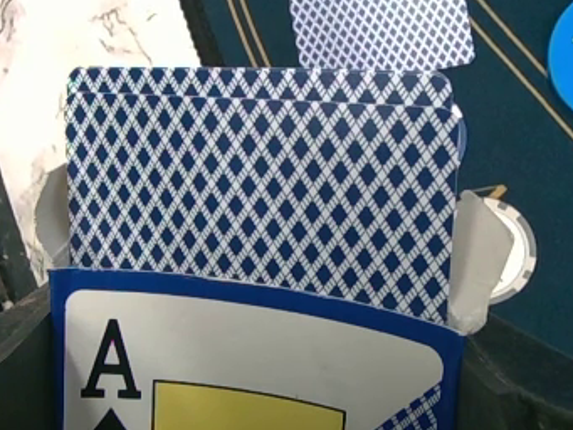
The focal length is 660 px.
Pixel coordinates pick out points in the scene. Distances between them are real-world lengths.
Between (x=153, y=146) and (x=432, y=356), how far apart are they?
0.052 metres

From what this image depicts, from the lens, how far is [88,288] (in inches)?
4.07

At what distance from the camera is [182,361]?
0.104 meters

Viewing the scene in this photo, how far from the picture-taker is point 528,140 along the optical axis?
0.774ft

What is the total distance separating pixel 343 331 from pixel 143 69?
0.050m

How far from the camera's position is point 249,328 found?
101mm

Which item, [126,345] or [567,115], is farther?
[567,115]

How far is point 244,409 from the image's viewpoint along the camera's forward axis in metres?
0.104

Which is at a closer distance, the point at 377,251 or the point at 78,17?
the point at 377,251

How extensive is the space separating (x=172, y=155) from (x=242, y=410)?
41mm

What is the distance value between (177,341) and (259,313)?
1.4 cm

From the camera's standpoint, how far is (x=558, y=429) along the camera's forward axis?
0.197 feet

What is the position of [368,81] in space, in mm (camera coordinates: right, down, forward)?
(12, -19, 94)

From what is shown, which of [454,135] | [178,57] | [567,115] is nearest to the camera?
[454,135]

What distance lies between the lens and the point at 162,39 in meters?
0.260

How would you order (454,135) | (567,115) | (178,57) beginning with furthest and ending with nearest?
(178,57) > (567,115) > (454,135)

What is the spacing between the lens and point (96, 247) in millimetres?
104

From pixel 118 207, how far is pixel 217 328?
2.4 centimetres

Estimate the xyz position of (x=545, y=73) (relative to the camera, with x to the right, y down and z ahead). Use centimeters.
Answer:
(9.2, -5.1, 23.2)

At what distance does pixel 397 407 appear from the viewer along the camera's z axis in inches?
3.84

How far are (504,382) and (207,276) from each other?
4.5 centimetres

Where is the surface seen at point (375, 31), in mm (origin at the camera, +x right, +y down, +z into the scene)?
(33, -68, 240)

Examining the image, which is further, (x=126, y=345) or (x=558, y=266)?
(x=558, y=266)
